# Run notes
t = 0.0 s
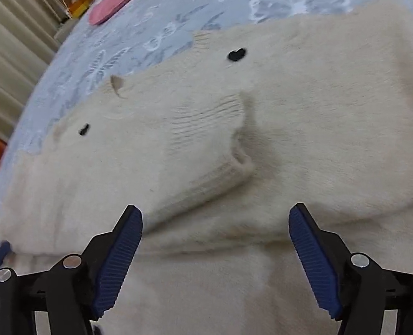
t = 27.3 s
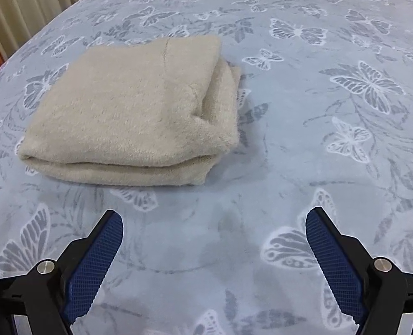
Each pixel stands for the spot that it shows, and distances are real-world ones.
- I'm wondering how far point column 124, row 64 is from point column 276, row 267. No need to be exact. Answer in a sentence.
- The real-world distance between point column 276, row 267 and point column 124, row 64 is approximately 31 centimeters.
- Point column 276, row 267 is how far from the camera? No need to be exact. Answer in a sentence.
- Measured from the camera, point column 276, row 267 is 22 centimeters away.
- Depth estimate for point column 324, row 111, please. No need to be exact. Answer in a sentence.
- Along the camera's viewing axis, point column 324, row 111 is 32 centimeters out.
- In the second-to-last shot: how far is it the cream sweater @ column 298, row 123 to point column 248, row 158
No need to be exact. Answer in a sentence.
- Point column 248, row 158 lies at a distance from the cream sweater @ column 298, row 123 of about 4 centimeters.
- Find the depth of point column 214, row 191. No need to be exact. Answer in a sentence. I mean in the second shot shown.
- As far as I can tell, point column 214, row 191 is 27 centimeters from the camera.
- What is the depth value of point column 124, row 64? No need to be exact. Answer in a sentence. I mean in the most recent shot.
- Point column 124, row 64 appears at a camera distance of 32 centimeters.
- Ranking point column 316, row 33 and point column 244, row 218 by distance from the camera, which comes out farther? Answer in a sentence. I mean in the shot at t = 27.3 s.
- Between point column 316, row 33 and point column 244, row 218, the more distant from the lens is point column 316, row 33.
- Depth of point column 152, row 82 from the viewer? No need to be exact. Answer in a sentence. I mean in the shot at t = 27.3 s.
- Along the camera's viewing axis, point column 152, row 82 is 29 centimeters out.
